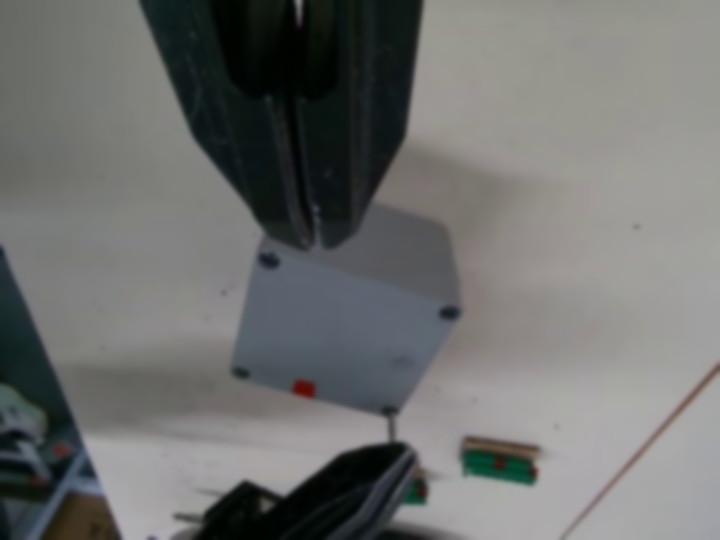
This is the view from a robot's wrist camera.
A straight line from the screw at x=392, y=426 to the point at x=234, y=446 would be 0.177 metres long.
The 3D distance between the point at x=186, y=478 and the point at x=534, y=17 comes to 0.385 metres.
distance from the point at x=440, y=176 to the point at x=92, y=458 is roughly 0.357 metres
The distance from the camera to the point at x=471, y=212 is 0.193 metres.
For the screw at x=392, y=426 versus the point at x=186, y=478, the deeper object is the point at x=186, y=478.
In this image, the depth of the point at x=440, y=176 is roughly 0.184 metres.
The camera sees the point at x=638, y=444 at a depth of 0.275 metres.
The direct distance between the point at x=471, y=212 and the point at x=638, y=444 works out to 0.202 metres.
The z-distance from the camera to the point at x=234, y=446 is 0.320 metres.
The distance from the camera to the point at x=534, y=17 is 0.150 metres.
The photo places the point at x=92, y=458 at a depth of 0.354 metres.
